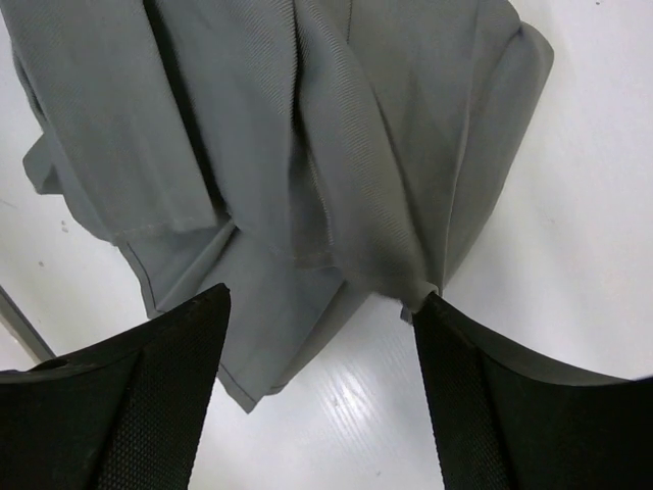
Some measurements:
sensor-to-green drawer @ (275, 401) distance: No green drawer in view
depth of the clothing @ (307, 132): 15 cm
